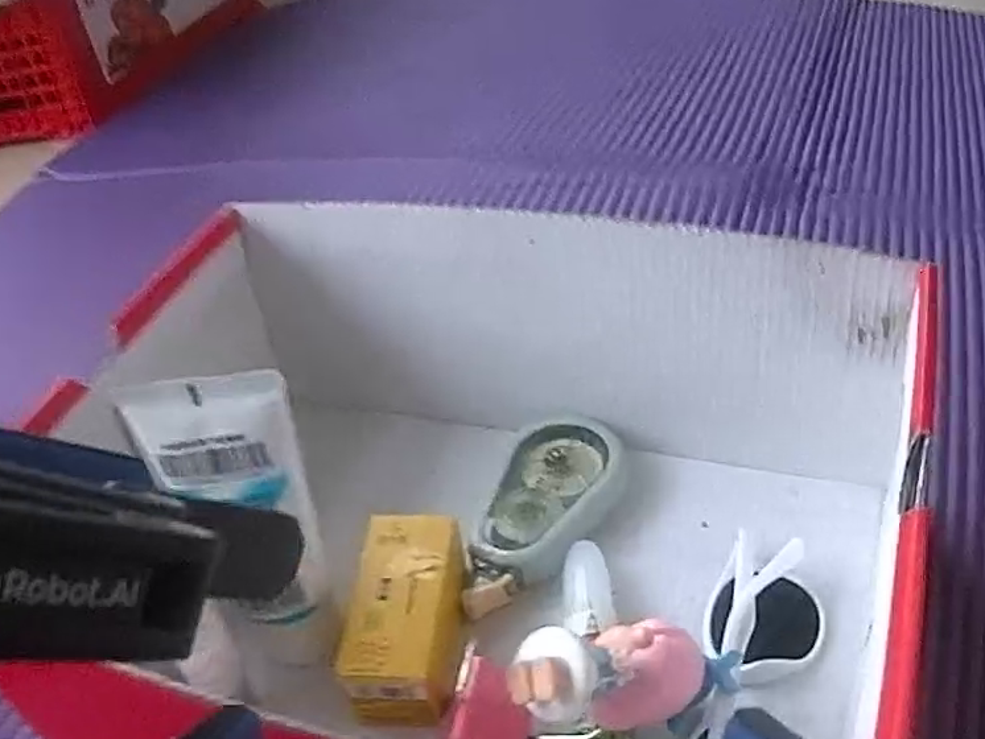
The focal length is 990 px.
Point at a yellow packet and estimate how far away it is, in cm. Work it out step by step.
Position in the image: (402, 618)
Opposite edges: (382, 722), (430, 515)
Span in pixels = √((430 − 382)² + (722 − 515)²) = 212 px
Real span ≈ 7.5 cm
Distance = focal length × real span ÷ span in pixels = 990 × 7.5 ÷ 212 = 35.0 cm
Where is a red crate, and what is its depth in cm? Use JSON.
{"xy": [71, 31], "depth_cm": 77.1}
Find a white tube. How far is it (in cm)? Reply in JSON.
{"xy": [217, 440], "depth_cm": 28.6}
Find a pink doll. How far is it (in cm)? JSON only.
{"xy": [613, 657], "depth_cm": 27.0}
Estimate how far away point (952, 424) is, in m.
0.400
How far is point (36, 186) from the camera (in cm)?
72.9
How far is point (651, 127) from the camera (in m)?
0.635
